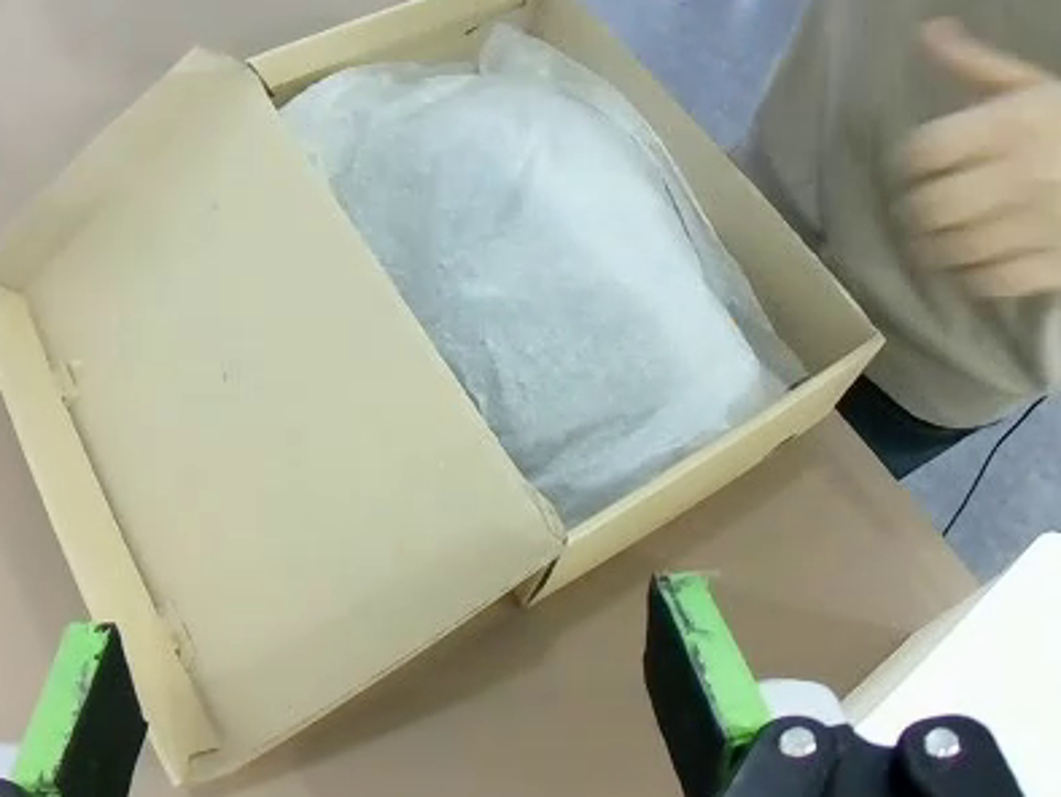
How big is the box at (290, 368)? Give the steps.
True size ≈ 42.6 cm
Edge pixels: (47, 504), (706, 137)
Size in pixels = √((706 - 47)² + (504 - 137)²) = 754 px
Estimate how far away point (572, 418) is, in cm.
49.1
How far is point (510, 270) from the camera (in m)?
0.525
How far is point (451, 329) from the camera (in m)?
0.522
